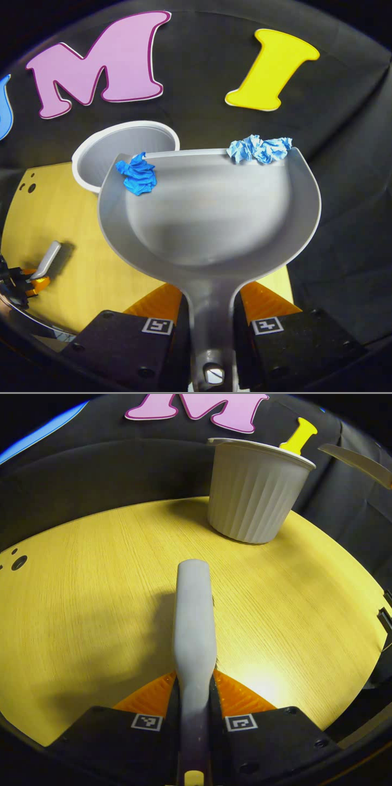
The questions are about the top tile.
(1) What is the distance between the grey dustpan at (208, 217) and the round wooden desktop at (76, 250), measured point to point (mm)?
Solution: 466mm.
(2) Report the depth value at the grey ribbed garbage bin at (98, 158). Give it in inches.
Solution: 14.6in.
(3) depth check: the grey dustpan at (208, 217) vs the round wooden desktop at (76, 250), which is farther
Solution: The round wooden desktop.
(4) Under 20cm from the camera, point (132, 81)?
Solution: No.
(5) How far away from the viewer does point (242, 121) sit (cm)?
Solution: 41.4cm.
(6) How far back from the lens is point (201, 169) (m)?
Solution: 0.186m.
